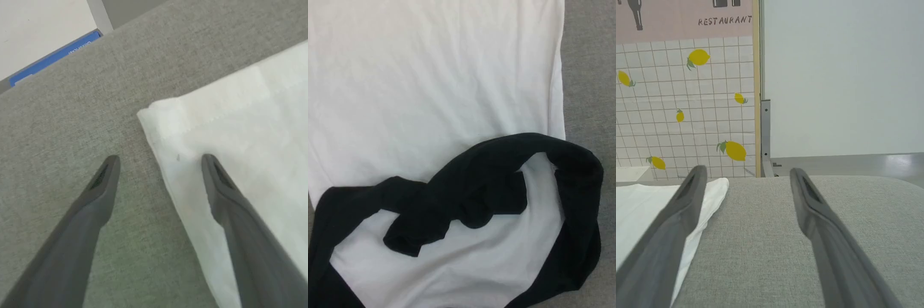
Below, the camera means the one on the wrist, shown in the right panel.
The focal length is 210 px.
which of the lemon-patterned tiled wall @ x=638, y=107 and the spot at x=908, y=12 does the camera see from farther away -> The spot at x=908, y=12, I'd say.
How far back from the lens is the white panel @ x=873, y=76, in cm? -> It's 97.9cm away.
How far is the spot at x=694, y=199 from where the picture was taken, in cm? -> 8.3cm.
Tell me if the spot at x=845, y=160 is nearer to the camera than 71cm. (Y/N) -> N
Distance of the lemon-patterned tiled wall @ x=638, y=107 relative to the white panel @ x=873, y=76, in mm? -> About 997mm apart.
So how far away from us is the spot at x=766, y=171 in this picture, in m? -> Roughly 0.960m from the viewpoint.
